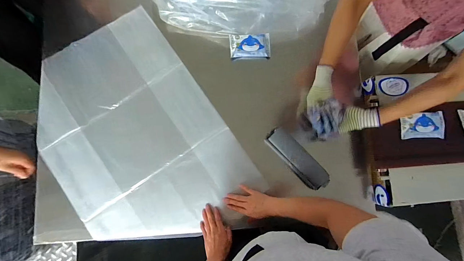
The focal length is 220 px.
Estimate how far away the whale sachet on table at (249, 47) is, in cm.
75.9
